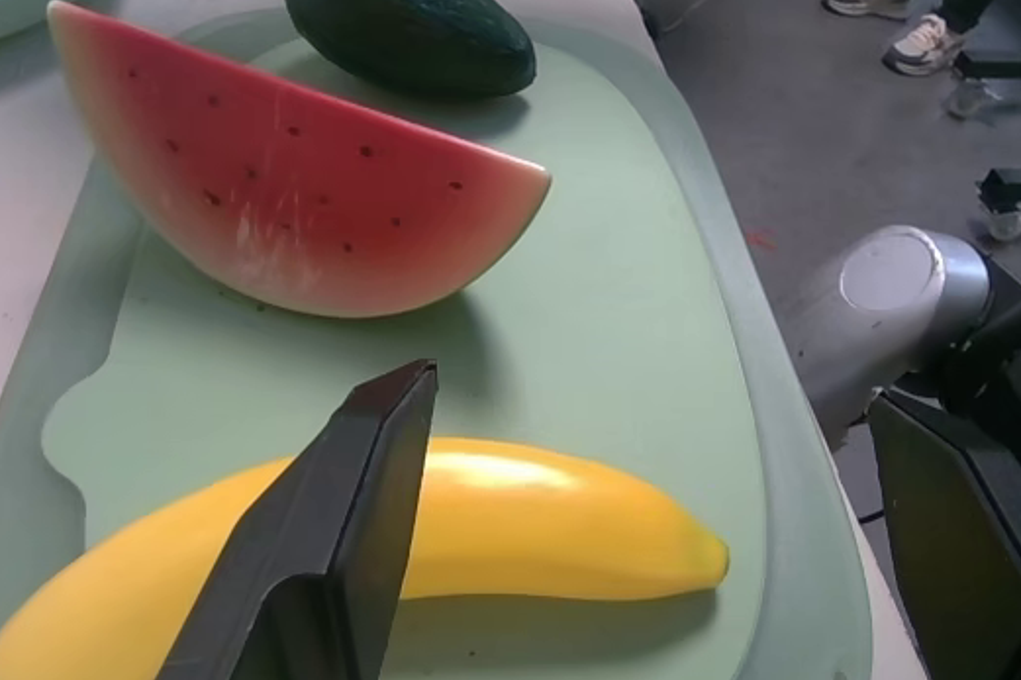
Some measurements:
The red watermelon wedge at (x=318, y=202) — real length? The true length of the red watermelon wedge at (x=318, y=202), not its pixel size, is 11.4 centimeters.
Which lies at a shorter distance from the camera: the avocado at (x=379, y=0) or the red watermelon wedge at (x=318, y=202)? The nearer to the camera, of the avocado at (x=379, y=0) and the red watermelon wedge at (x=318, y=202), is the red watermelon wedge.
